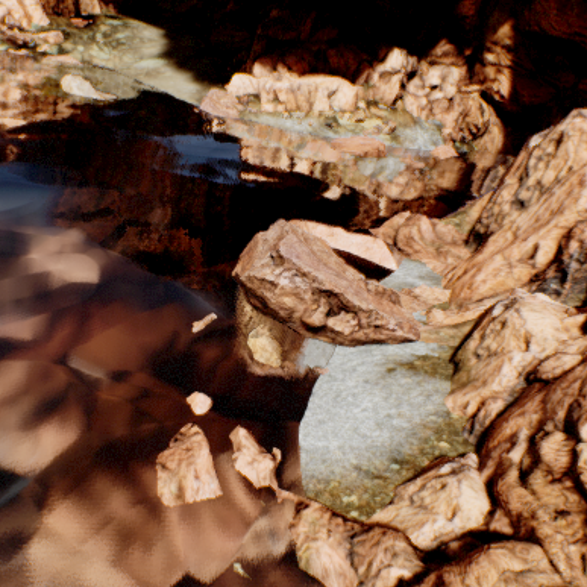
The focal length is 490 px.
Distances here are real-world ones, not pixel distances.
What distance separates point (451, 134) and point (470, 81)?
6.55 m

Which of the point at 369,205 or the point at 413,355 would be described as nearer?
the point at 413,355

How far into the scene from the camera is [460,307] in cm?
1511

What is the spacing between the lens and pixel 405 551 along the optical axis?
7.29 meters

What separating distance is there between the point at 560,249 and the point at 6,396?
14637 mm

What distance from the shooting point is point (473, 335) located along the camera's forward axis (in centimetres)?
1206

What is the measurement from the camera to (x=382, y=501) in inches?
355

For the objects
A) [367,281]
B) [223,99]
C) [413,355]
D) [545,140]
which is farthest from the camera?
[223,99]

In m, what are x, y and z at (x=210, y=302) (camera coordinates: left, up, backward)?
(2.49, -0.27, -13.98)

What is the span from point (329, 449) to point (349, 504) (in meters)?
1.28

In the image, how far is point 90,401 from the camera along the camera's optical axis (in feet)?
31.6

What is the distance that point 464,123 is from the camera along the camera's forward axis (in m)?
46.1

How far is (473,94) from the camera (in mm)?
46209

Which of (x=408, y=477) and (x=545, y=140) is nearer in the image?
(x=408, y=477)

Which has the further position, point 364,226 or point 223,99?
point 223,99

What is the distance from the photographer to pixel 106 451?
872 cm

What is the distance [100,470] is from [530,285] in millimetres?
11902

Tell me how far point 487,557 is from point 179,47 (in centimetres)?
5290

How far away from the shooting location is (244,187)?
77.5ft

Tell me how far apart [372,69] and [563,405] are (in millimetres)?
40261

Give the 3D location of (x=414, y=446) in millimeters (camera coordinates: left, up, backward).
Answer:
(-2426, -3141, -10130)

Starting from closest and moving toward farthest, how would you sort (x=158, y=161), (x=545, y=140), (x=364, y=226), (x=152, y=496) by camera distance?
1. (x=152, y=496)
2. (x=545, y=140)
3. (x=364, y=226)
4. (x=158, y=161)

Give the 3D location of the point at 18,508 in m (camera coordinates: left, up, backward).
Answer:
(4.45, -3.48, -7.36)
